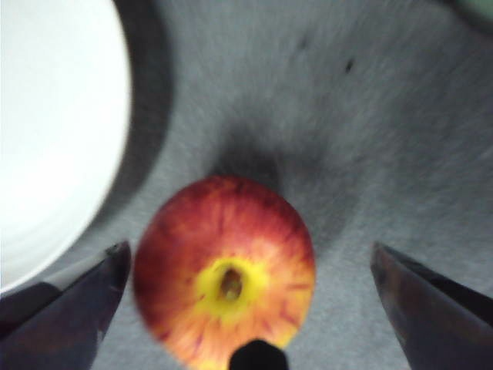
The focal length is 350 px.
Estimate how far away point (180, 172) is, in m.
0.177
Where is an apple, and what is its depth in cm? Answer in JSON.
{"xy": [225, 265], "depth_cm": 11.9}
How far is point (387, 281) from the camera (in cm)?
12.1
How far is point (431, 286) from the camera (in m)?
0.098
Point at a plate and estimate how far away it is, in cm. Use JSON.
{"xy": [65, 69], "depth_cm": 16.5}
